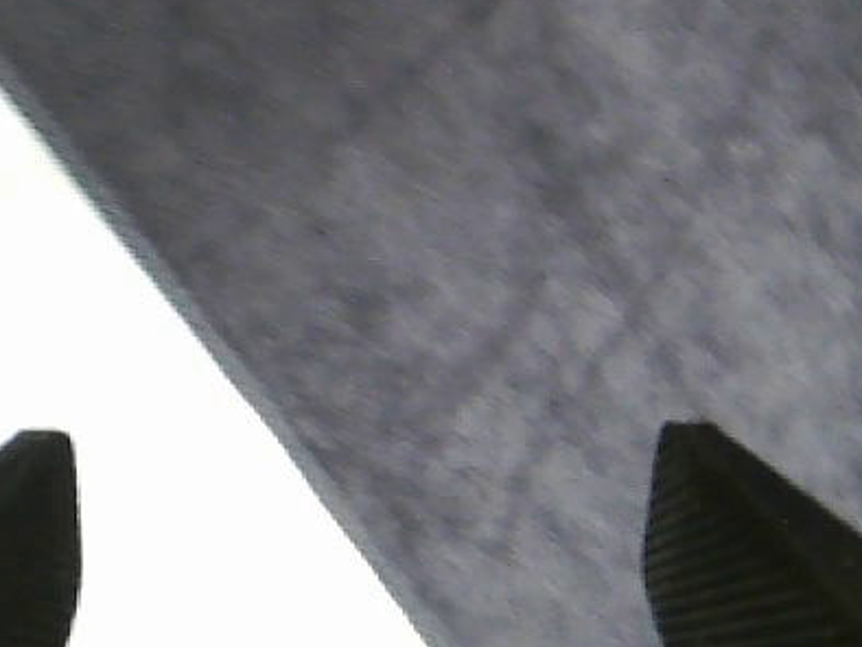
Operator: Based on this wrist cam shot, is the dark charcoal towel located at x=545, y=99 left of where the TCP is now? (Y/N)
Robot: N.
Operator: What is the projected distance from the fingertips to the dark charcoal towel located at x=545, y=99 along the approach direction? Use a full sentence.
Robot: The approach-axis offset between the TCP and the dark charcoal towel located at x=545, y=99 is 16.0 centimeters.
